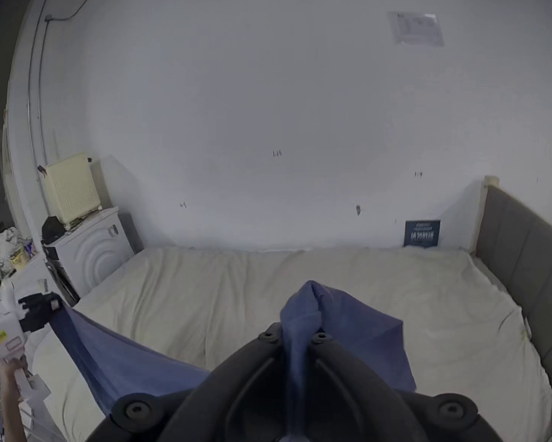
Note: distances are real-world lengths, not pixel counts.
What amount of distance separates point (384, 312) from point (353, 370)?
2.060 feet

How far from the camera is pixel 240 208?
1.110 metres

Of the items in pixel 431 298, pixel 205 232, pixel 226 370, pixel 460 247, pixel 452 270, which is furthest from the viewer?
pixel 205 232

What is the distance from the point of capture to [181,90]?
36.87 inches

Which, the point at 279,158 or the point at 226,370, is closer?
the point at 226,370

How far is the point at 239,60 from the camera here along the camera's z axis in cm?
79.5

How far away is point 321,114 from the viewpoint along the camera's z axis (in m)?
0.802

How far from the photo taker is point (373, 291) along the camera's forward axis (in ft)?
2.157

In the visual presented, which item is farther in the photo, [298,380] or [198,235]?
[198,235]

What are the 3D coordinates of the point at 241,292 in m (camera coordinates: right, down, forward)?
(-0.136, 0.272, 0.795)

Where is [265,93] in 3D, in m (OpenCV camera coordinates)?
(-0.055, -0.551, 0.834)

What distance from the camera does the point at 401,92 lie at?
655mm

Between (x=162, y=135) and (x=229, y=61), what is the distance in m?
0.563

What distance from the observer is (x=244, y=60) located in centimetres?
79.0

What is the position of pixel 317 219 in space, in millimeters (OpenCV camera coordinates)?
(192, -8, 998)

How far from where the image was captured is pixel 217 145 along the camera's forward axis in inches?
39.58

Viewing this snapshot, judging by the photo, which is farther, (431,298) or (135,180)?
(135,180)

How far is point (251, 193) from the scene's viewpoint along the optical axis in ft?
3.458

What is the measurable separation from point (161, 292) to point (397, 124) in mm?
1234

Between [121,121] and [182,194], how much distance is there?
730mm

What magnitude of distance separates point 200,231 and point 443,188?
4.311 feet

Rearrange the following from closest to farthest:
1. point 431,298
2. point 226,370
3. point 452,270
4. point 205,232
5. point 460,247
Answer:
1. point 226,370
2. point 431,298
3. point 452,270
4. point 460,247
5. point 205,232

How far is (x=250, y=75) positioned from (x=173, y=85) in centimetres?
46.3
